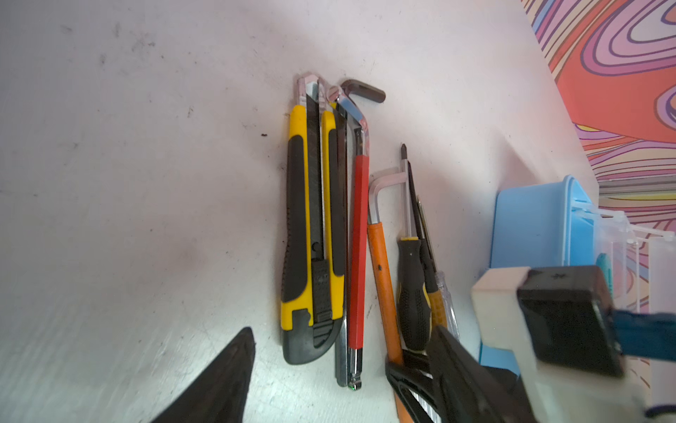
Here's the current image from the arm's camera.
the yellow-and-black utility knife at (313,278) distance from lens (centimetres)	14.0
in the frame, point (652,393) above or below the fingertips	below
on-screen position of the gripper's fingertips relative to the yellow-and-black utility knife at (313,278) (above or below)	below
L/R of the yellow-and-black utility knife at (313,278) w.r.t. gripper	left
